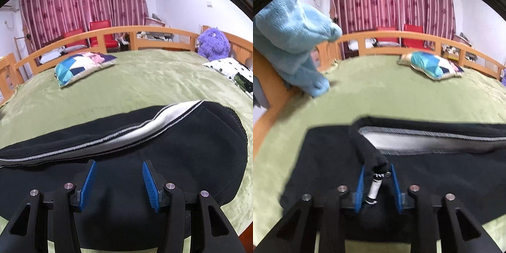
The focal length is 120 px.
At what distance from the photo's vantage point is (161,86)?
438 mm

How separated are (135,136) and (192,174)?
0.377 ft

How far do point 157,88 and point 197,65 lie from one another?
21.46 inches

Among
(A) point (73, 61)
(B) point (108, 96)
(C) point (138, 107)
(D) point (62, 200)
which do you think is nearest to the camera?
(D) point (62, 200)

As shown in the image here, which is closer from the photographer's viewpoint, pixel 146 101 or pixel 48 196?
pixel 48 196

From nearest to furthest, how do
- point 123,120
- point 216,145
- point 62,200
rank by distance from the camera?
point 62,200 → point 216,145 → point 123,120

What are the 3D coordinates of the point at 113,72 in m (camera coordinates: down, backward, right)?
(-0.284, -0.577, -0.067)

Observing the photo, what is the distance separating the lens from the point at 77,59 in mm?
549

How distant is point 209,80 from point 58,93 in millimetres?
760

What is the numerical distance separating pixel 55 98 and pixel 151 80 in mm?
427

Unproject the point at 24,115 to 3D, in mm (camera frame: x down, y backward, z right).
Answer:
(-58, -399, -462)

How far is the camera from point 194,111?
0.218m

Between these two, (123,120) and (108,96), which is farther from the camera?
(108,96)

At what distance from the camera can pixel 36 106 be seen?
1.434 feet

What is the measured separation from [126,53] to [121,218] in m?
0.991

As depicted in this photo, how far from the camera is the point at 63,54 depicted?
1.418m

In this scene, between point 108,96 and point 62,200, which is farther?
point 108,96

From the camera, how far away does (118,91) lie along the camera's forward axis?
425 mm

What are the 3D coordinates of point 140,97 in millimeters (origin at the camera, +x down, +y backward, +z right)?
(-97, -386, 48)

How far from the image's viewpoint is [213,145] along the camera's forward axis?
0.555 feet

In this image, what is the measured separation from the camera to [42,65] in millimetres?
773

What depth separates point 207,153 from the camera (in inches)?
6.58

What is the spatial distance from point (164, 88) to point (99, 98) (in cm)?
24.5
